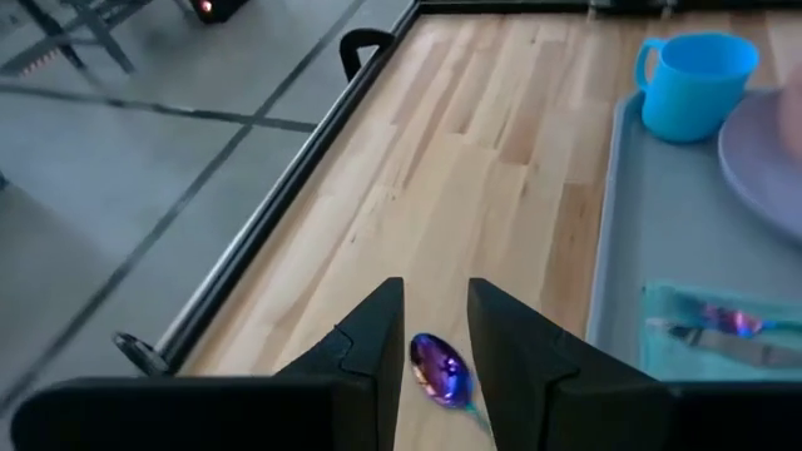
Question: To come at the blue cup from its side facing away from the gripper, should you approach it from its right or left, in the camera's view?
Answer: right

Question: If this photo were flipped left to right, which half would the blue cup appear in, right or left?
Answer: left

